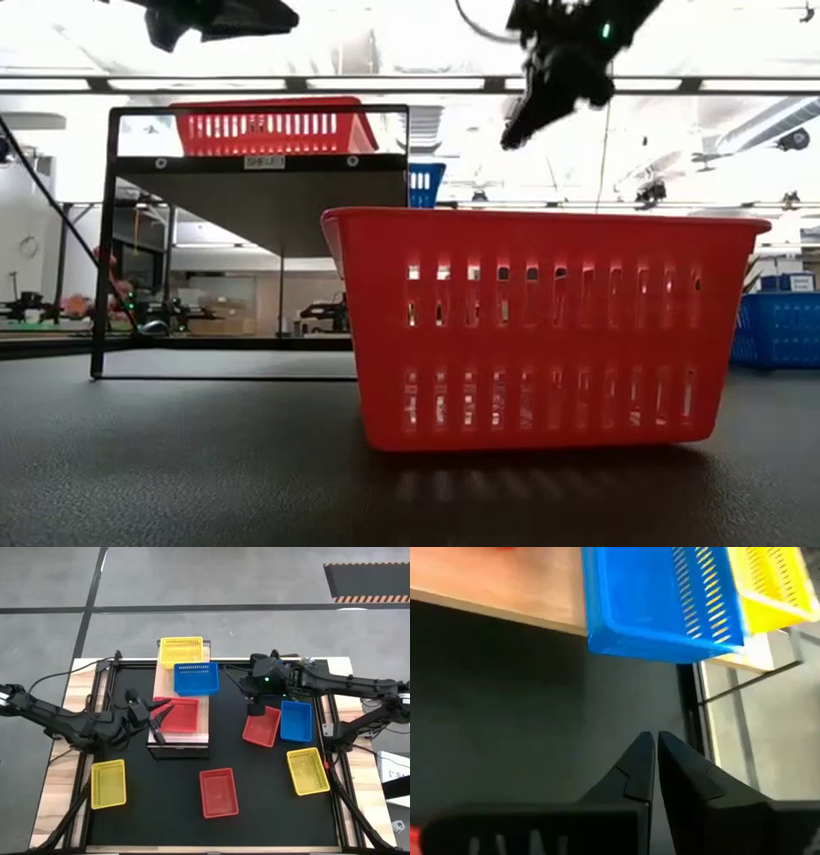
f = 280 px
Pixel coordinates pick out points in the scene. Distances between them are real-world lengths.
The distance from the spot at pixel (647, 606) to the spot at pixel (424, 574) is 6.1 in.
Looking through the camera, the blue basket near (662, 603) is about 9.6 in away.
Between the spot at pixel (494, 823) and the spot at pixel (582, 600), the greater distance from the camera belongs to the spot at pixel (582, 600).
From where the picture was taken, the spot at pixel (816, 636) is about 93.6 in away.
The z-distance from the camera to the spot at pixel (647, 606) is 9.4 in.
